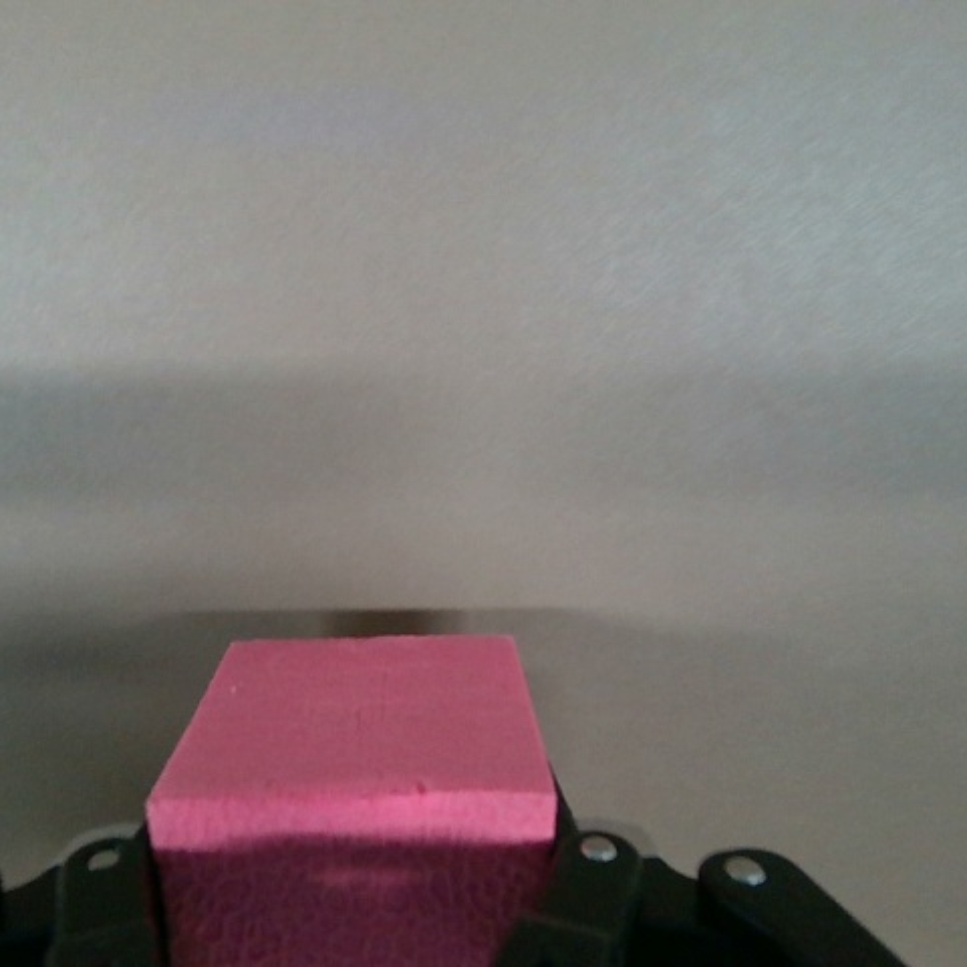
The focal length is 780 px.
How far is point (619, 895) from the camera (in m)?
0.10
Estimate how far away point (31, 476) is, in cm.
19.4
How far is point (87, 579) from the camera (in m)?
0.20
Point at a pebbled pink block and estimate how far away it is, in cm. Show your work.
Position in the image: (351, 804)
Edge pixels: (148, 801), (555, 801)
Span in pixels = 555 - 148 = 407 px
Actual span: about 5.7 cm
Distance = focal length * actual span / span in pixels = 780 * 5.7 / 407 = 10.9 cm
